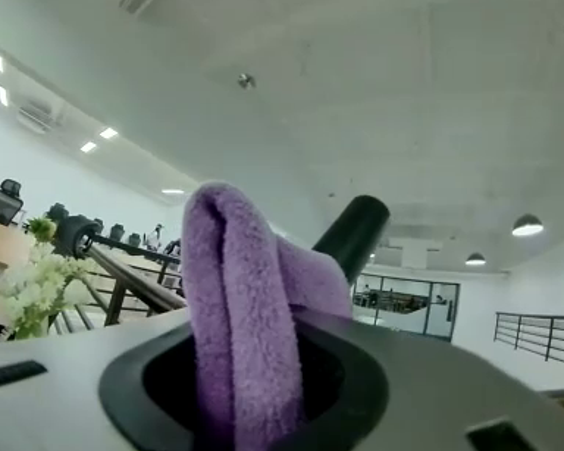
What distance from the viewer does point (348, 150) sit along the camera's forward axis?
3391 mm

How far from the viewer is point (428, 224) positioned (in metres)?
4.77

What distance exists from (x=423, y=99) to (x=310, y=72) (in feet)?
4.82

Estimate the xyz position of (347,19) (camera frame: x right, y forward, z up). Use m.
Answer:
(0.740, 1.643, 2.006)

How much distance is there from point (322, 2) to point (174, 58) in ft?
5.78

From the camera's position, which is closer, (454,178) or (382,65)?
(382,65)

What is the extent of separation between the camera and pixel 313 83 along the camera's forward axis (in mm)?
2388

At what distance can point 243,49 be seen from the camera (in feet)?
6.68

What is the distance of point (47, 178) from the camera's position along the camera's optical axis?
130.95 inches

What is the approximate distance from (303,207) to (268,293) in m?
4.70

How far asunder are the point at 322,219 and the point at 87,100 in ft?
16.71

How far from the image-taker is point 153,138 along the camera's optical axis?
210.0 cm

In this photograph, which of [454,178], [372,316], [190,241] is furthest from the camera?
[372,316]

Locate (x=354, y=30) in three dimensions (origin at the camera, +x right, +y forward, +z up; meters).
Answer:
(0.827, 1.730, 1.950)

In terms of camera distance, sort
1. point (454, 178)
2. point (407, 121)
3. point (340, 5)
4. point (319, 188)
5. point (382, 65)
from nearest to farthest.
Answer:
point (340, 5), point (382, 65), point (407, 121), point (454, 178), point (319, 188)

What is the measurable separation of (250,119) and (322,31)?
5.184 feet

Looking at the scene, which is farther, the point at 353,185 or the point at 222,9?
the point at 353,185

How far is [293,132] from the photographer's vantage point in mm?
3220

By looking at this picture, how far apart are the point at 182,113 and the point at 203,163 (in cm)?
71.2

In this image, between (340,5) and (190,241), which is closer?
(190,241)

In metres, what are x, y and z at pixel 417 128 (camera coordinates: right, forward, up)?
(1.946, 2.727, 1.283)

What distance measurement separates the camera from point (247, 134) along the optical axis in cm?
304.8

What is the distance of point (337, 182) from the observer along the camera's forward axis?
4200 millimetres
